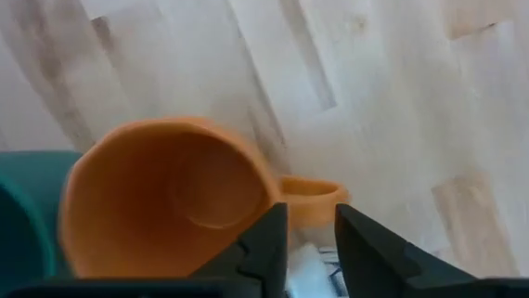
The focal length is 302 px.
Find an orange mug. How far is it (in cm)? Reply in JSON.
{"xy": [166, 198], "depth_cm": 19.3}
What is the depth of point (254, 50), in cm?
20.3
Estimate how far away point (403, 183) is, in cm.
21.8
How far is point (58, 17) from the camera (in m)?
0.195
